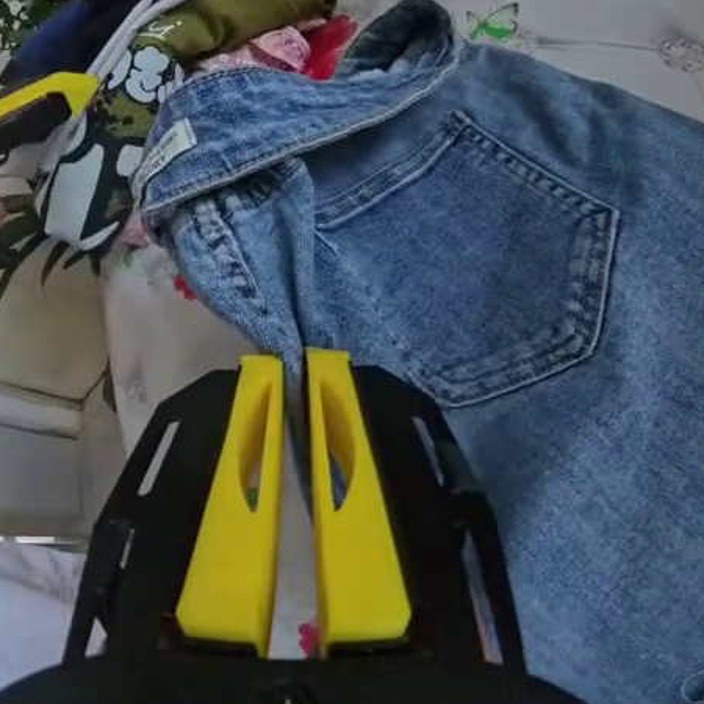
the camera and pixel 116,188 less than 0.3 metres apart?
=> No.
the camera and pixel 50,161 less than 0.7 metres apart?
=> Yes.
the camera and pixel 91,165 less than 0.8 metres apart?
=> Yes.
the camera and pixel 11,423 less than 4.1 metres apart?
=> Yes.
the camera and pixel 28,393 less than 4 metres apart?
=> Yes.
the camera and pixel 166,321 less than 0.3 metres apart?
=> No.
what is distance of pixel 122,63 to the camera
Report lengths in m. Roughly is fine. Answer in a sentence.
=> The depth is 0.42 metres.
